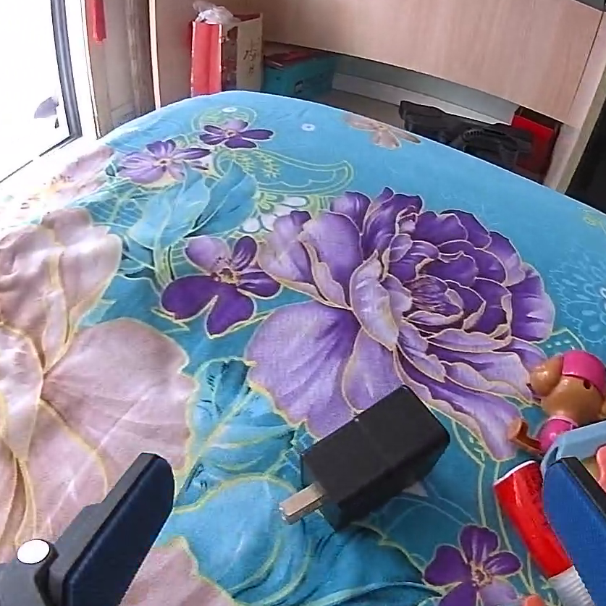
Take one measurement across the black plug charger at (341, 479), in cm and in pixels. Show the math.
True size ≈ 6.8 cm
Edge pixels: (284, 518), (435, 416)
Apparent size = √((435 - 284)² + (518 - 416)²) = 182 px
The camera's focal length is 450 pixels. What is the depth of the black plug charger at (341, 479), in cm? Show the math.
Depth = focal length · true size / apparent size = 450 · 6.8 / 182 = 16.8 cm
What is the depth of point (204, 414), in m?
0.194
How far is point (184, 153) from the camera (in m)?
0.339
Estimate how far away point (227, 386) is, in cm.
20.8
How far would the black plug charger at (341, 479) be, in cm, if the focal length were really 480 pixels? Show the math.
Depth = focal length · true size / apparent size = 480 · 6.8 / 182 = 17.9 cm
